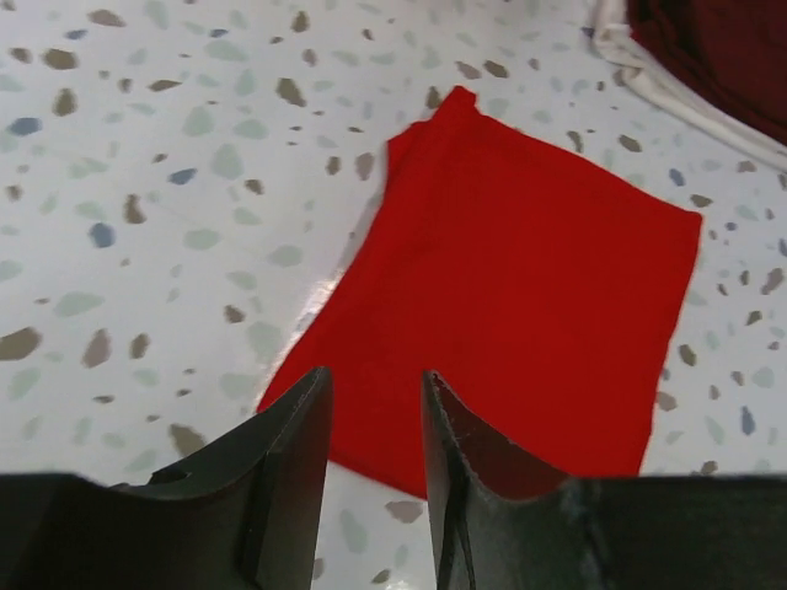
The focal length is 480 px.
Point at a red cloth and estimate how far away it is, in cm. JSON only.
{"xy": [514, 271], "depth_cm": 31.5}
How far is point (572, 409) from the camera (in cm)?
30.1
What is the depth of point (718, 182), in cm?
38.1
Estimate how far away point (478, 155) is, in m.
0.33
